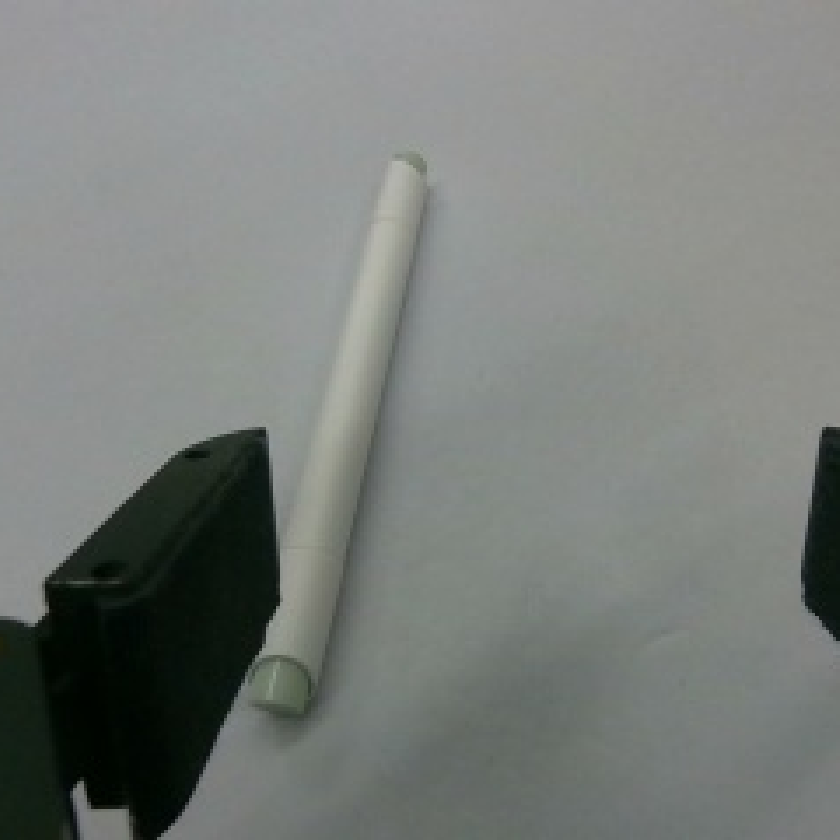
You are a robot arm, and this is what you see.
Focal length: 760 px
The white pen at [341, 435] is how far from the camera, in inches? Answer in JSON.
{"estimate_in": 7}
